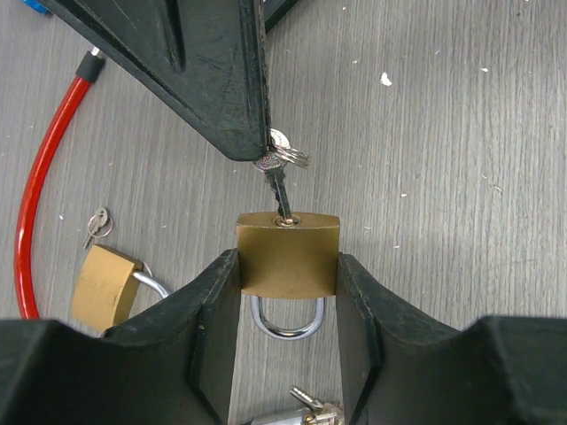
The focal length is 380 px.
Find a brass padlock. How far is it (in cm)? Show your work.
Position in the image: (286, 252)
Edges: (239, 255), (337, 255)
Size in the image = 337 − 239 = 98 px
Real size ≈ 3.5 cm
Distance from the camera = focal length × real size ÷ size in the image = 380 × 3.5 ÷ 98 = 13.6 cm
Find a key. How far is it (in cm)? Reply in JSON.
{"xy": [98, 221], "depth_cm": 34.6}
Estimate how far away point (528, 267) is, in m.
0.224
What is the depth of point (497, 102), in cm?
24.1
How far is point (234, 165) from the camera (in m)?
0.304
